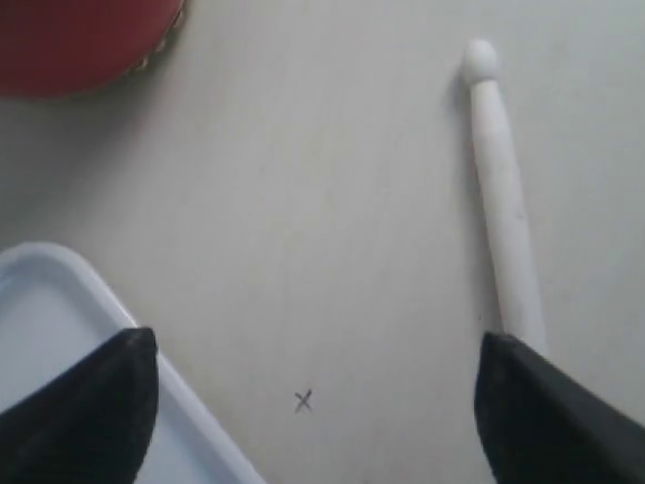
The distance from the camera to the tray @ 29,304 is 24.1 cm.
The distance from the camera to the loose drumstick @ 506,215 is 21.2 cm.
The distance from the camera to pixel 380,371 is 21.6 cm.
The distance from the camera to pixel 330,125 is 22.9 cm.
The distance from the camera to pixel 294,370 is 22.1 cm.
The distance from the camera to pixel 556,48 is 21.7 cm.
